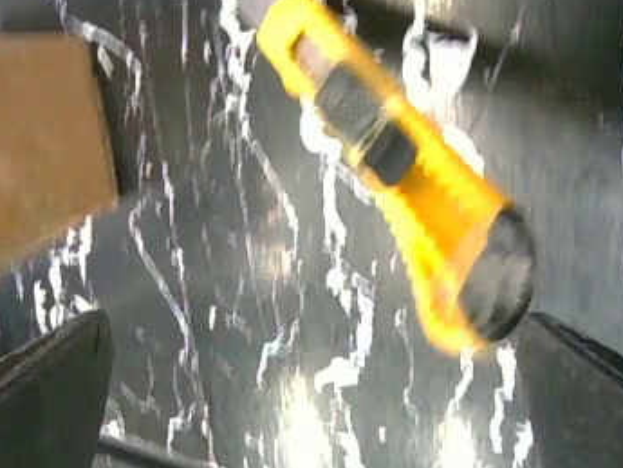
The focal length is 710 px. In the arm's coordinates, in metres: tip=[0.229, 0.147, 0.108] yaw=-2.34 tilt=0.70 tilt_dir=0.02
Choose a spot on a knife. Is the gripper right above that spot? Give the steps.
Knife: pixel (396, 159)
Spot straight below the gripper: (470, 190)
Error right in the image ~ -0.004 m
Error up in the image ~ 0.021 m
Image right, in the arm's axes = (cos(yaw), sin(yaw)) = (cos(-2.34), sin(-2.34)) = (-0.696, -0.718)
Image up, in the arm's axes = (-sin(yaw), cos(yaw)) = (0.718, -0.696)
Move = error right * image right + error up * image up = -0.004 * (-0.696, -0.718) + 0.021 * (0.718, -0.696) = (0.018, -0.012) m
New position = tip + move = (0.229, 0.147) + (0.018, -0.012) = (0.247, 0.135) m
Length of the move = sqrt(0.018**2 + (-0.012)**2) = 0.022 m
Lined up (within 0.02 m)? 0.022 >= 0.02, so no
